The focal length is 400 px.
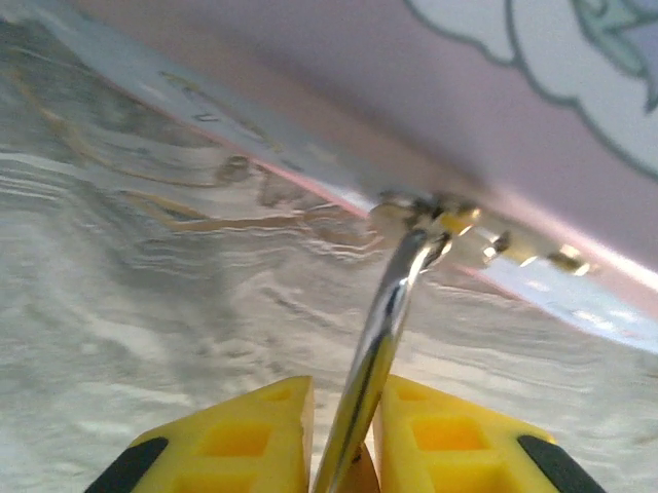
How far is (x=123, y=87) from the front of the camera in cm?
9.5

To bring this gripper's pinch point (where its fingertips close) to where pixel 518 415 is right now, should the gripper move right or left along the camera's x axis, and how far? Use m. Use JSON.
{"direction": "right", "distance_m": 0.055}

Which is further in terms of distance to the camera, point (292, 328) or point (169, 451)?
point (292, 328)

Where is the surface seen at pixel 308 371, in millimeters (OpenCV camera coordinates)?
(-7, 34, 109)

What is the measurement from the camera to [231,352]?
0.346 ft

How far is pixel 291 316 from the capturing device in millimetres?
108

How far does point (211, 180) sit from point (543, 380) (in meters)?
0.114

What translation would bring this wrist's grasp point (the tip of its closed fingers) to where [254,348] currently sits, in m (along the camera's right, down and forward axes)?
(-0.022, -0.008, 0.014)

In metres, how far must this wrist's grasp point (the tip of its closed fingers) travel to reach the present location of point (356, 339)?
0.021

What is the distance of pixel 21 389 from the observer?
0.317ft

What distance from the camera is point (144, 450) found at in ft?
0.199

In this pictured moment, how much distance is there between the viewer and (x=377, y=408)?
0.257ft

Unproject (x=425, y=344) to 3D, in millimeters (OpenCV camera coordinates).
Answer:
(26, 28, 115)

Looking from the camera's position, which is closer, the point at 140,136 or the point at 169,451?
the point at 169,451

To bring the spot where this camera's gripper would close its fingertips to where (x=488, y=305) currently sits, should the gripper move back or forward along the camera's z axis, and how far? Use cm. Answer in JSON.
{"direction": "forward", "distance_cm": 2.6}

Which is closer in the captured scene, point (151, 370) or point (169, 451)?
point (169, 451)

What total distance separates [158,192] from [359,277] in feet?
0.184

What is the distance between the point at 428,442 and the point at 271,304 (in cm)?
5.3

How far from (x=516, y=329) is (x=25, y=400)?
0.133 meters

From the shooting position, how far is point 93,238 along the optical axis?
9.8cm

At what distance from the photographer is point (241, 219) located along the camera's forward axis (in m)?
0.104

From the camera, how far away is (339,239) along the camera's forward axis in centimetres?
10.9

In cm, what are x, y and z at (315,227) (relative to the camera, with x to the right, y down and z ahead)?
(-0.5, -0.5, 10.8)

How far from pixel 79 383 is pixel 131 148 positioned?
6.0cm
